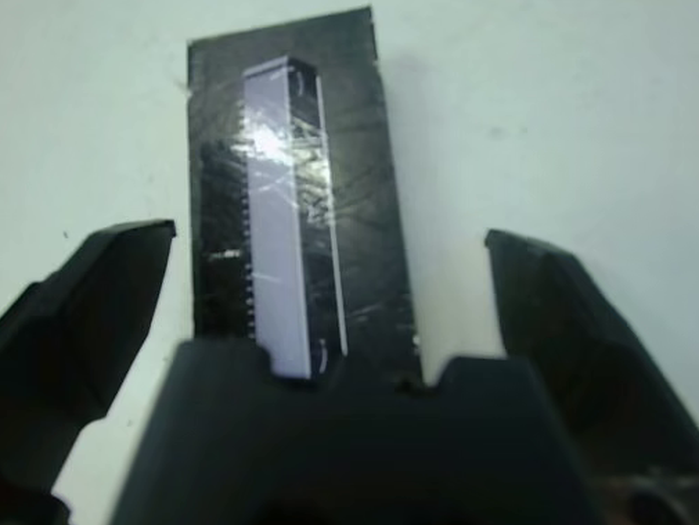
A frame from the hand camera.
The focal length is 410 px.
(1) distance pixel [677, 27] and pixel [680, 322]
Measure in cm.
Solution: They're about 10.8 centimeters apart.
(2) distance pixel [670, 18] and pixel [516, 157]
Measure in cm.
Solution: They're about 7.8 centimeters apart.
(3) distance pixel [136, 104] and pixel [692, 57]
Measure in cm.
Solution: They're about 21.6 centimeters apart.
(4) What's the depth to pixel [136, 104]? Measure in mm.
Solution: Pixel [136, 104] sits about 173 millimeters away.
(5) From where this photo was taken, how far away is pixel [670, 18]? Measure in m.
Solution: Looks like 0.154 meters.
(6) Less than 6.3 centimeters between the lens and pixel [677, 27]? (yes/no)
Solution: No.
